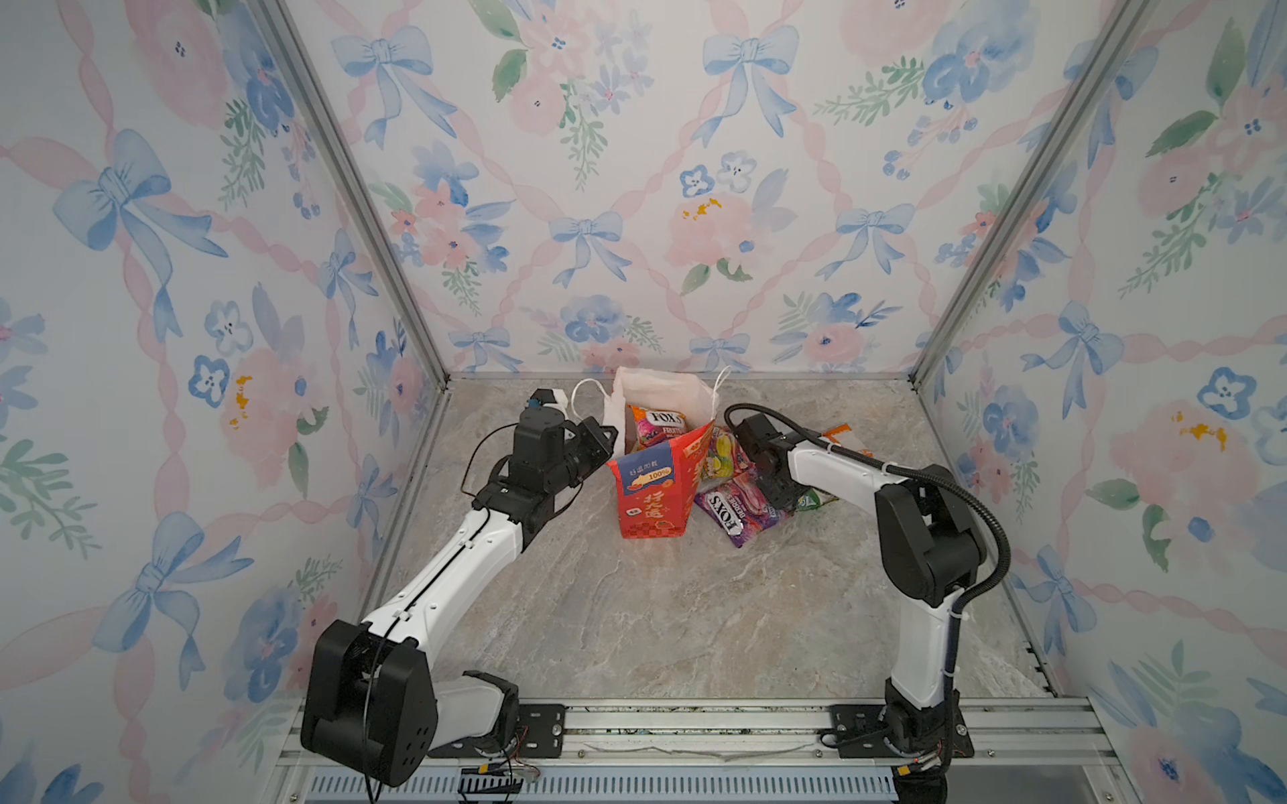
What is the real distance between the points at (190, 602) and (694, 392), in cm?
73.8
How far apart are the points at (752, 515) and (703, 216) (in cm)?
58.1
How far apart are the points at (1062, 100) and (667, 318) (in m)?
0.759
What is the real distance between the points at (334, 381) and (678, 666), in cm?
75.8
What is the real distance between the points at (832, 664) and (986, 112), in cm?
94.1
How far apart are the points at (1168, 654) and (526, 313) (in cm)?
120.7
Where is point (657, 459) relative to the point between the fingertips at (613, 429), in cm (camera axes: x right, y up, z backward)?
7.3, -4.8, 3.9
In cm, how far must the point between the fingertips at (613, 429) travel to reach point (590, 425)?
10.5
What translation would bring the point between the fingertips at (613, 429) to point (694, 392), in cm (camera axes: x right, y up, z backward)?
14.0, 6.5, -6.8
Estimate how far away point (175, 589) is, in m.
0.561
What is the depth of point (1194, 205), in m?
0.632
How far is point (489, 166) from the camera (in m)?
0.892
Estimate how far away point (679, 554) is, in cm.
94.3
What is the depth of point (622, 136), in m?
0.860
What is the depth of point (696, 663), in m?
0.819
